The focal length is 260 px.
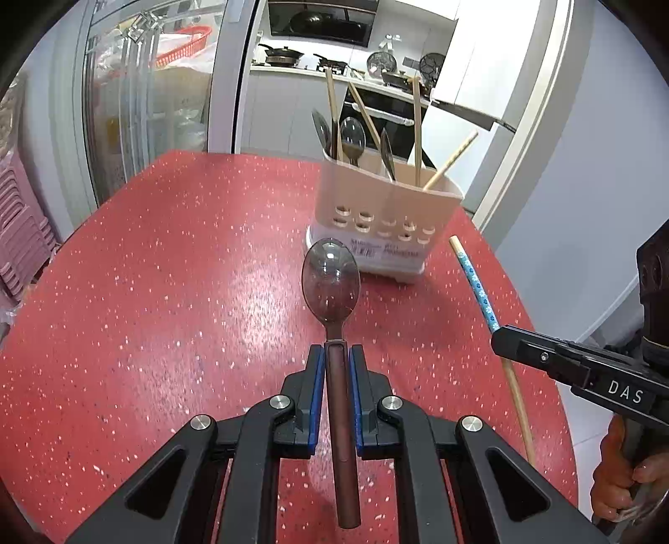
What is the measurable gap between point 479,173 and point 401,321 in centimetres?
53.4

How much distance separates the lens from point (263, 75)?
1.370m

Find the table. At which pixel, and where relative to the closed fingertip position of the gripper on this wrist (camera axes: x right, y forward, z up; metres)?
(175,301), offset (-0.165, 0.095, 0.020)

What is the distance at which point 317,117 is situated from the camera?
0.214 m

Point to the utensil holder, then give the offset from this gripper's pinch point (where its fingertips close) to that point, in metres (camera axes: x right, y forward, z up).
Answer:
(385, 218), offset (0.049, 0.122, 0.104)

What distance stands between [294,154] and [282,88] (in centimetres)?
56.2

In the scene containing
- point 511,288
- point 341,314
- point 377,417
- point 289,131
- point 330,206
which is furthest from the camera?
point 289,131

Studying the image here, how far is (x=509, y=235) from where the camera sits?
0.510 m

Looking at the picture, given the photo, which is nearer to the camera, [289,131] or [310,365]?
[310,365]

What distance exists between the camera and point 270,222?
0.348m

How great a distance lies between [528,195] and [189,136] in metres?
0.930

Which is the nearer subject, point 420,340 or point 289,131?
point 420,340

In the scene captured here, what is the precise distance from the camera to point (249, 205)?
0.369m

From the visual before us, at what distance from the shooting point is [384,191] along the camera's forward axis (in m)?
0.228

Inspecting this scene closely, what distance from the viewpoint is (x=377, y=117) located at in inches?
61.10

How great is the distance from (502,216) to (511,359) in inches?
19.06

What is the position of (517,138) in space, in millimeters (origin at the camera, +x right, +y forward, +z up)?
(386, 384, 317)

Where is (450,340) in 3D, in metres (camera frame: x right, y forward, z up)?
(0.131, 0.272, -0.062)

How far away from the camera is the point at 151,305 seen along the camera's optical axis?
0.214 meters
